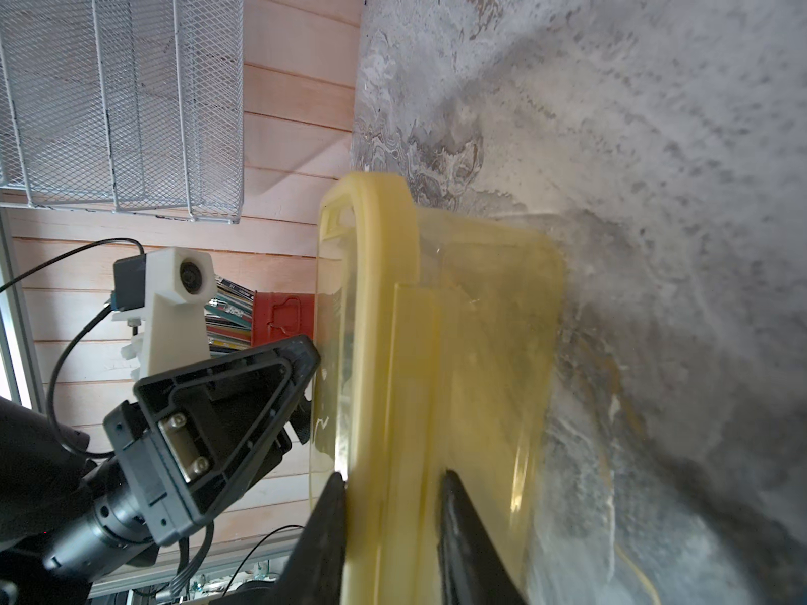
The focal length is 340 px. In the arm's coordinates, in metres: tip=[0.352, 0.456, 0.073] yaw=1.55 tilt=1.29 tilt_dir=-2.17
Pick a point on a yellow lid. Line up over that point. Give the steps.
Yellow lid: pixel (420, 425)
Spot straight below the gripper: (559, 466)
Gap right in the picture ≈ 0.018 m (as if seen from straight overhead; perspective puts the point's pixel left of the landing spot)
Gap up in the picture ≈ 0.021 m
Picture right, in the arm's axes = (cos(yaw), sin(yaw)) = (cos(1.55), sin(1.55)) = (0.021, 1.000)
Picture up, in the arm's axes = (-sin(yaw), cos(yaw)) = (-1.000, 0.021)
Move = gap right × picture right + gap up × picture up = 0.018 × (0.021, 1.000) + 0.021 × (-1.000, 0.021) = (-0.021, 0.018) m
Goal = tip + move = (0.352, 0.456) + (-0.021, 0.018) = (0.331, 0.474) m
Length of the move = √((-0.021)² + 0.018²) = 0.028 m
Lined up to begin with (within 0.02 m)? 0.028 ≥ 0.02, so no
